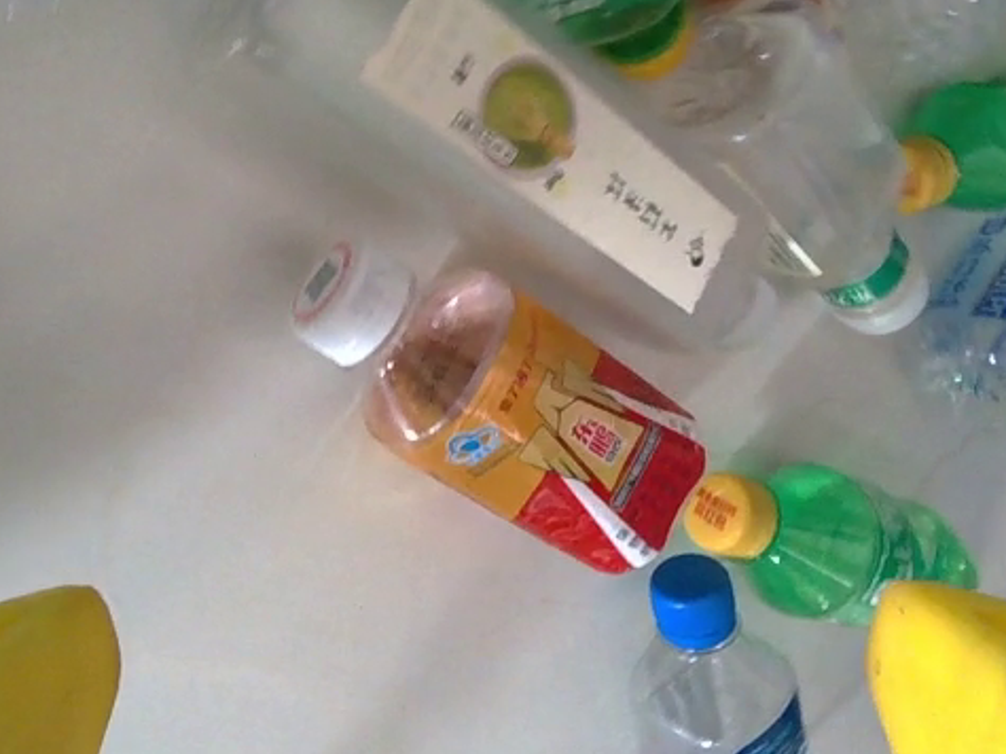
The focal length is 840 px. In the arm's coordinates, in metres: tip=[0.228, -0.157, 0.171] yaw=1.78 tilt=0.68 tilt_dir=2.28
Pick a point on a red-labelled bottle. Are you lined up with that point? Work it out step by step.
Red-labelled bottle: at (528, 424)
Spot straight below the gripper: (148, 384)
Offset right in the image: about 0.080 m
Offset up in the image: about -0.011 m
Image right, in the arm's axes = (cos(yaw), sin(yaw)) = (cos(1.78), sin(1.78)) = (-0.208, 0.978)
Image up, in the arm's axes = (-sin(yaw), cos(yaw)) = (-0.978, -0.208)
Move = offset right * image right + offset up * image up = 0.080 * (-0.208, 0.978) + (-0.011) * (-0.978, -0.208) = (-0.006, 0.081) m
Goal = tip + move = (0.228, -0.157) + (-0.006, 0.081) = (0.222, -0.076) m
Distance to move = sqrt((-0.006)^2 + 0.081^2) = 0.081 m
Lined up (within 0.02 m)? 0.081 >= 0.02, so no
